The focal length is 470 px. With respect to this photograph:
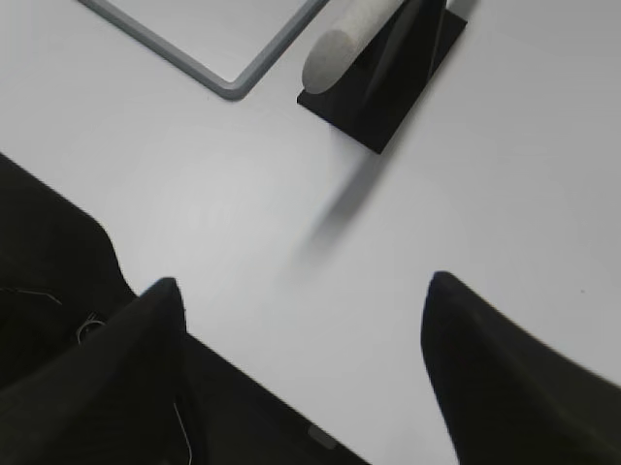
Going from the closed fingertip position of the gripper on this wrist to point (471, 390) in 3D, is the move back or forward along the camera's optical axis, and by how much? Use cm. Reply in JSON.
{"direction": "back", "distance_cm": 2.6}

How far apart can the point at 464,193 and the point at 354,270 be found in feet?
0.352

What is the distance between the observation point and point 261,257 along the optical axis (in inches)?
12.73

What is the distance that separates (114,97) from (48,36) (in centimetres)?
7.1

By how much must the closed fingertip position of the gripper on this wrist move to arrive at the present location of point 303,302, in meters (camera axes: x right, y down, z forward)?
(-0.005, 0.034, 0.196)

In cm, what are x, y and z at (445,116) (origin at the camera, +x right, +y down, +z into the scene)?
(10.7, -7.8, 38.3)

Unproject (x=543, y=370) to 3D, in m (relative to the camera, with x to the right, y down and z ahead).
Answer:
(0.037, 0.025, 0.078)

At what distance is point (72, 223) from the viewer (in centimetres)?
31.1

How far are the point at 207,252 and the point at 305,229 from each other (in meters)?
0.069

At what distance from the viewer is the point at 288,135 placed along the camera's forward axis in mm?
358

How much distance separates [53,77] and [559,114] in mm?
395

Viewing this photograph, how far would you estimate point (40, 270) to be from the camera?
0.979 ft

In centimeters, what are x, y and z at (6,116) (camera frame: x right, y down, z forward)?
(-21.1, -6.8, 33.2)

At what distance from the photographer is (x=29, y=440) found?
5.9 cm

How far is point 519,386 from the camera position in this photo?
0.075 m

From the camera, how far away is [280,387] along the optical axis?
297 millimetres

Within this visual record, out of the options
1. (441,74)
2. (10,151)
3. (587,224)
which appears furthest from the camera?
(441,74)

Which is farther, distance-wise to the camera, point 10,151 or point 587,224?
point 587,224

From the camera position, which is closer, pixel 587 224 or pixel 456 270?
pixel 456 270

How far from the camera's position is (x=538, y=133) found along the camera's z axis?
1.275 ft

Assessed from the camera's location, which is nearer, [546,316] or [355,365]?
[355,365]

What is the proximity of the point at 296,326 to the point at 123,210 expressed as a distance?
0.457ft

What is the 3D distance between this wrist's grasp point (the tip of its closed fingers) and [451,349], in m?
0.036

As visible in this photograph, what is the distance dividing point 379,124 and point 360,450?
228mm

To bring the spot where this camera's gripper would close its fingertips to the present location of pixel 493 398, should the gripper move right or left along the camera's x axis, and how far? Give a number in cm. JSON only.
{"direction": "right", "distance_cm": 3.3}

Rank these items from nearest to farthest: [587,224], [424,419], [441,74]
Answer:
1. [424,419]
2. [587,224]
3. [441,74]

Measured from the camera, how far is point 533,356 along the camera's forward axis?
82 mm
